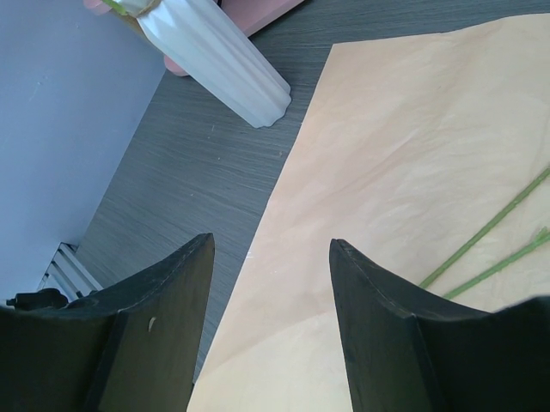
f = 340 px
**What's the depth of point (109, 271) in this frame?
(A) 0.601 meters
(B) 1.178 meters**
A

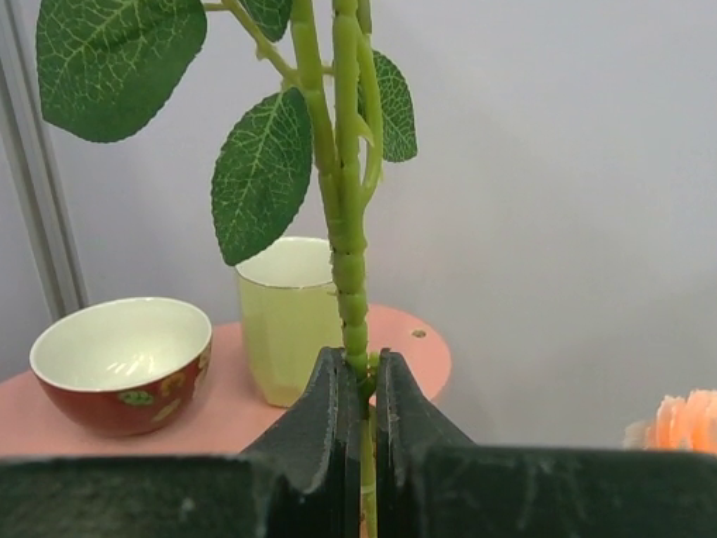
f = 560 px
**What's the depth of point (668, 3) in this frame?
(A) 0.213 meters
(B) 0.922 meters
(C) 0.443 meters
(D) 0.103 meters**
C

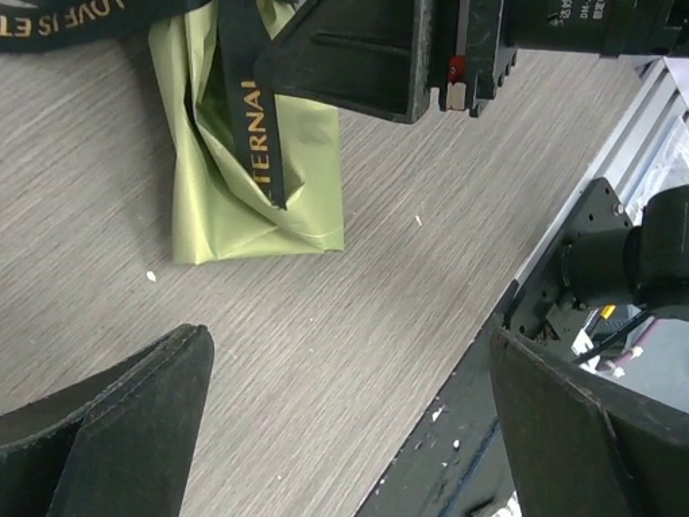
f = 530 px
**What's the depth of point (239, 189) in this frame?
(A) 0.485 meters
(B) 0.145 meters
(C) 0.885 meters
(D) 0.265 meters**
D

